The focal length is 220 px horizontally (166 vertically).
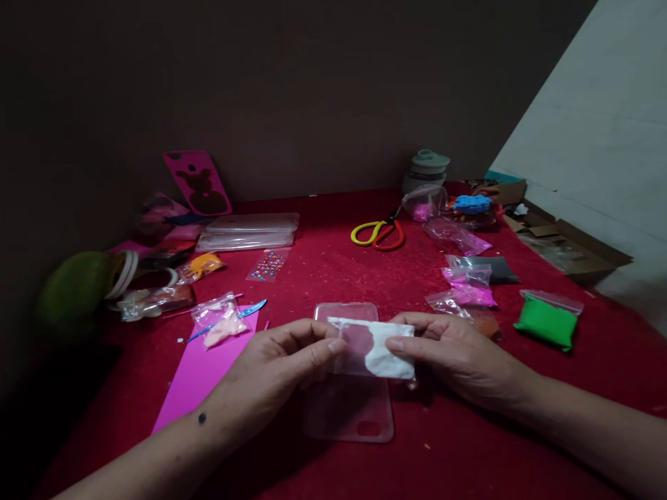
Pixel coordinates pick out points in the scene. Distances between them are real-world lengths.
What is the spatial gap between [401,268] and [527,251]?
209 millimetres

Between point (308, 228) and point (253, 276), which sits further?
point (308, 228)

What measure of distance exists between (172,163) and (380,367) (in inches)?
20.53

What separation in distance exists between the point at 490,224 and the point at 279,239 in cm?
35.6

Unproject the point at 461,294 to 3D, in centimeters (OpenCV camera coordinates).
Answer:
(15.9, 7.3, 27.9)

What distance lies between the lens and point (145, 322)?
0.933 ft

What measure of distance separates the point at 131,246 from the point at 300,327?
1.247ft

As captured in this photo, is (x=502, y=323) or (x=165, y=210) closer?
(x=502, y=323)

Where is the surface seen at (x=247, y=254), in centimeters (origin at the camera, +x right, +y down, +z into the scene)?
(-14.6, 1.0, 36.9)

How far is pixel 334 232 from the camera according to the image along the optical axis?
408mm

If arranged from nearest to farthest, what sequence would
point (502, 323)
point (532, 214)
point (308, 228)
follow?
point (502, 323) → point (308, 228) → point (532, 214)

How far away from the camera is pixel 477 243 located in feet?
1.18

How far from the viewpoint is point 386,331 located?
0.19 metres

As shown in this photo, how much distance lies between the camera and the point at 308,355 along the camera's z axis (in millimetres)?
166

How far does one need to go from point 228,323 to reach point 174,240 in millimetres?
245

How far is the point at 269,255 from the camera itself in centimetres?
36.5

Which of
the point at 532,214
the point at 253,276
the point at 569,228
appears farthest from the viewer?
the point at 532,214

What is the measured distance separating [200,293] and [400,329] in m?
0.28

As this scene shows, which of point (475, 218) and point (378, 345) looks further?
point (475, 218)

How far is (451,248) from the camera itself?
1.184 feet

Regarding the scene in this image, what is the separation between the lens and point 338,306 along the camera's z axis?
0.944ft

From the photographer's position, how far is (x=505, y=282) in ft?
0.98

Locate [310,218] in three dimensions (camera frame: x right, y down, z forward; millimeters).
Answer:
(-47, -86, 442)
